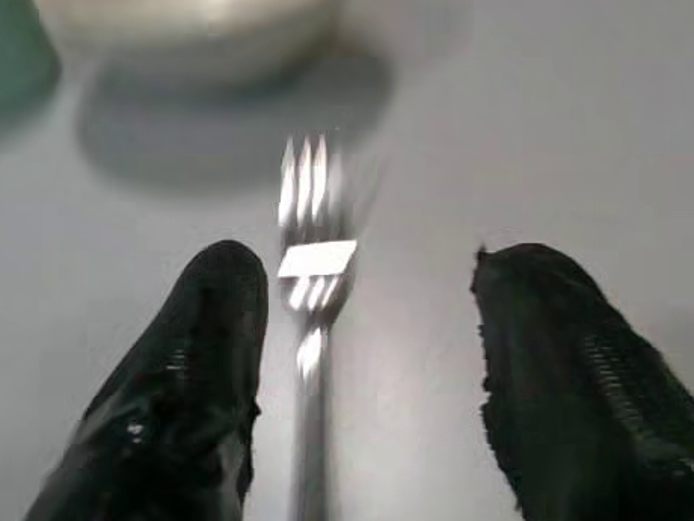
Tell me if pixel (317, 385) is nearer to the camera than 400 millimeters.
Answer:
yes
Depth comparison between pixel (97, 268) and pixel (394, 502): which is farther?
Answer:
pixel (97, 268)
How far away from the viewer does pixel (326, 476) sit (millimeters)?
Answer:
approximately 169 millimeters
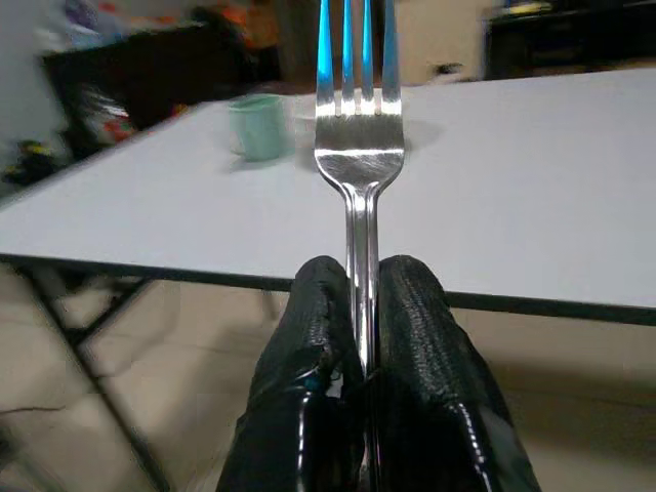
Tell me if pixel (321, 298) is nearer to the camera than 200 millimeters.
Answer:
yes
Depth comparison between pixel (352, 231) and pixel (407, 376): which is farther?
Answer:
pixel (352, 231)
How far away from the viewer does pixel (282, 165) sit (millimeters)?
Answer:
approximately 549 millimeters
